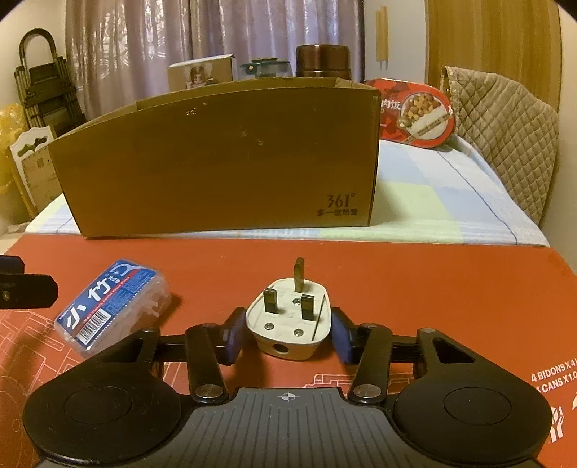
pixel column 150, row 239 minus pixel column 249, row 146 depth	5.8 cm
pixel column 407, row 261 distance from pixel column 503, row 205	22.0 cm
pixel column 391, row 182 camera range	32.9 cm
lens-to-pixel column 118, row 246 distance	25.1 cm
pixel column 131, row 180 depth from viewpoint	21.7 cm
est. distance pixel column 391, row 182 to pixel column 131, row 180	30.4 cm
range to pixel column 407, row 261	21.1 cm
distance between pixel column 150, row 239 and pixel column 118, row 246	4.0 cm
